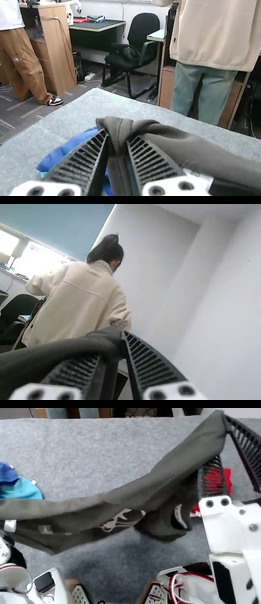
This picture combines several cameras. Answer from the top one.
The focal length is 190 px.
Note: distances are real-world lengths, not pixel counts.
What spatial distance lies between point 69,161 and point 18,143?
51.7 centimetres

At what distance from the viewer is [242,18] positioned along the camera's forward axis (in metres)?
0.795

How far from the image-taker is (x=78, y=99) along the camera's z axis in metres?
0.705

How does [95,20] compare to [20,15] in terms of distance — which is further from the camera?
[95,20]

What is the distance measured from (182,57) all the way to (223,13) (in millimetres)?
271

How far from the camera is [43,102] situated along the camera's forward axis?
195.6 cm

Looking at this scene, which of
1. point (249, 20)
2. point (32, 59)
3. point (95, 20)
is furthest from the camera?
point (95, 20)

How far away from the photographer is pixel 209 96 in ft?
3.546

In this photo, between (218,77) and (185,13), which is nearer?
(185,13)

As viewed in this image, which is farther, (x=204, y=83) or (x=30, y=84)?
(x=30, y=84)

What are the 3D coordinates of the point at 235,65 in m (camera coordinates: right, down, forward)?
(0.532, -0.149, 0.908)

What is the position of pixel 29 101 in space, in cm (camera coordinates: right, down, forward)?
(-105.2, 5.7, 203.2)

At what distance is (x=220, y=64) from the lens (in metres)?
0.921

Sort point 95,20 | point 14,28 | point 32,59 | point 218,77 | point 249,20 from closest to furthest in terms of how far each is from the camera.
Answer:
point 249,20
point 218,77
point 14,28
point 32,59
point 95,20

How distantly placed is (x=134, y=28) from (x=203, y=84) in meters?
1.402

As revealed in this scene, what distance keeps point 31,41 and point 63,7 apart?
48.1 centimetres

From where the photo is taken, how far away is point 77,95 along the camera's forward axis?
2157mm

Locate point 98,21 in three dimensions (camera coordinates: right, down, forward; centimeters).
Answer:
(-34.4, -92.8, 231.3)

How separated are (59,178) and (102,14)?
2626mm

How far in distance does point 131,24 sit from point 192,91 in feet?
4.765

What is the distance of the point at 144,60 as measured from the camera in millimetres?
1865

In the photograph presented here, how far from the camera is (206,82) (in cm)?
107.2

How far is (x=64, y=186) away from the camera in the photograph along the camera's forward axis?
0.231 feet
